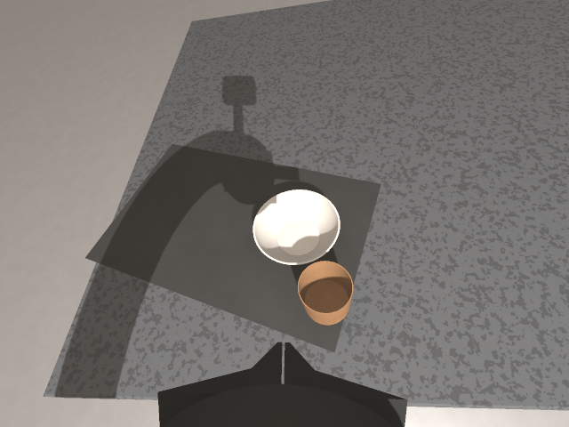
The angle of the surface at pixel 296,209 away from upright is 45°.
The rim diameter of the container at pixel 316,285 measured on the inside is 6 centimetres.
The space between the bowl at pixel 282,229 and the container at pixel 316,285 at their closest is 1 centimetre.
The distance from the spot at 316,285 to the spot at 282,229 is 9 centimetres.
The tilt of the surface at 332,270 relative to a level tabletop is 88°.
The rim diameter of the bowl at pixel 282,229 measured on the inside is 11 centimetres.
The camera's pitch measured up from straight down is 35°.
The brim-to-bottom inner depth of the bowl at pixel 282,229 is 3 centimetres.
